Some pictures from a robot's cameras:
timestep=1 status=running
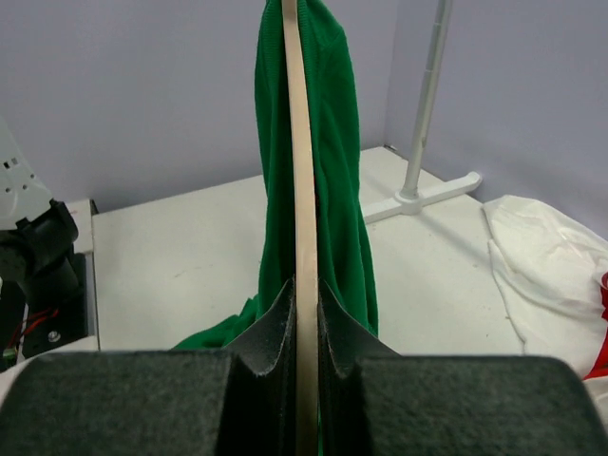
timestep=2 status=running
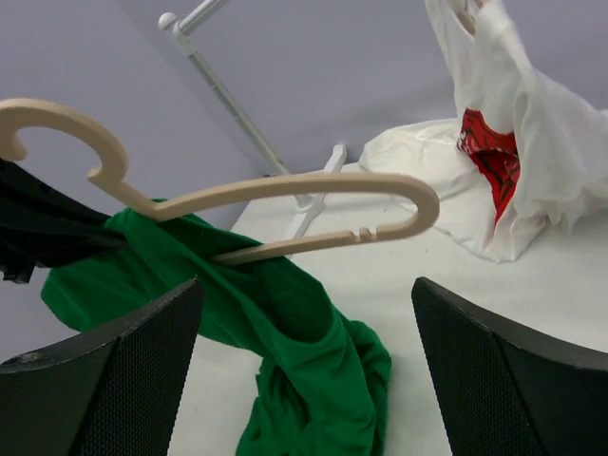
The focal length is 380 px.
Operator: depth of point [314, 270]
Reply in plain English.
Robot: Relative to the camera, point [314, 270] sits at a depth of 0.677 metres.
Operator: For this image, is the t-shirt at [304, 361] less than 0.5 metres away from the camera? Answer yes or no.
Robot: yes
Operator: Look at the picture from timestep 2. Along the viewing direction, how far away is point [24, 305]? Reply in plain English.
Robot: The range from the camera to point [24, 305] is 0.702 metres.
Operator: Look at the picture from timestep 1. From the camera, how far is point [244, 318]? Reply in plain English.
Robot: Point [244, 318] appears at a camera distance of 0.472 metres.
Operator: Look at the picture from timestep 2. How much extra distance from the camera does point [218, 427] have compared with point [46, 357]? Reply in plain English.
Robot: From the camera, point [218, 427] is more distant than point [46, 357] by 0.482 metres.
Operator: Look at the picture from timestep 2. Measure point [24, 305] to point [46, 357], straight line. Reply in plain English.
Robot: The Euclidean distance from point [24, 305] to point [46, 357] measures 0.804 metres.
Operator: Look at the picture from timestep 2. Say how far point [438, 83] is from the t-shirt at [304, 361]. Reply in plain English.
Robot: The segment joining point [438, 83] and the t-shirt at [304, 361] has a length of 0.557 metres.
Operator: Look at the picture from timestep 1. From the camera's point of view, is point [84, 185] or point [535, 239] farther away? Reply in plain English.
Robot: Between point [535, 239] and point [84, 185], the object deeper in the scene is point [84, 185].
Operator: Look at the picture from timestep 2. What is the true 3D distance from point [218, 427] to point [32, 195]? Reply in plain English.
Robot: The distance from point [218, 427] to point [32, 195] is 0.428 metres.
